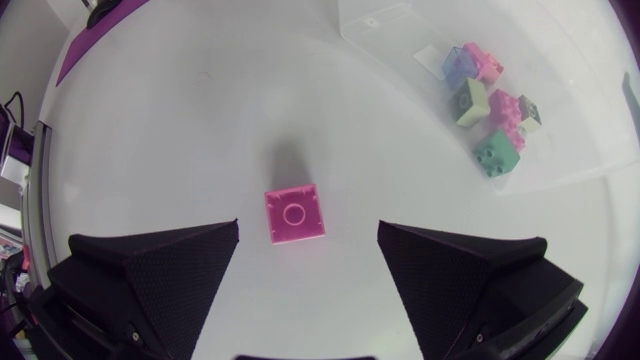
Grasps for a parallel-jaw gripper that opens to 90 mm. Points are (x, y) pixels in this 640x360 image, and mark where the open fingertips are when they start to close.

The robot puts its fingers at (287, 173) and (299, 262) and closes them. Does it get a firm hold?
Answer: Yes

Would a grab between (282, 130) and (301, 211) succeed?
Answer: No

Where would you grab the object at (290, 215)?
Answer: [[255, 223], [336, 209]]

